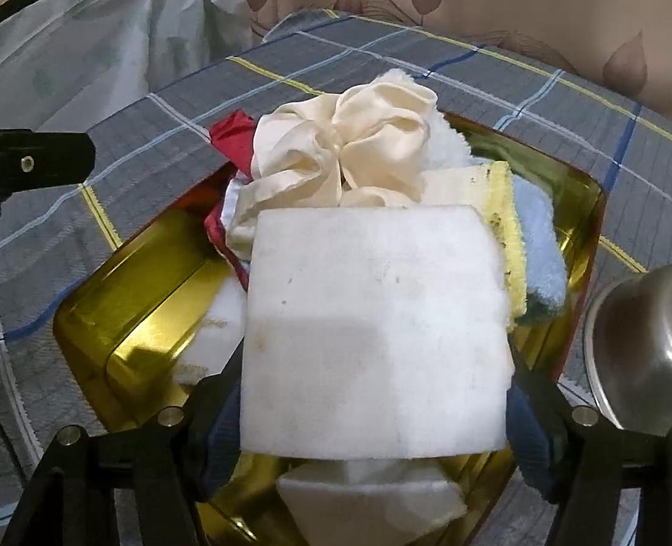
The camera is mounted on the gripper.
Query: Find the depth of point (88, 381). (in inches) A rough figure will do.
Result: approx. 5 inches
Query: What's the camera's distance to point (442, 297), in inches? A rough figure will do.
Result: approx. 4 inches
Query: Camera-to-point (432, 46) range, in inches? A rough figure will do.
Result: approx. 15 inches
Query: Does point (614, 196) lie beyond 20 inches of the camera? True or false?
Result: false
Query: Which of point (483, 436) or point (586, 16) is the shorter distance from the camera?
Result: point (483, 436)
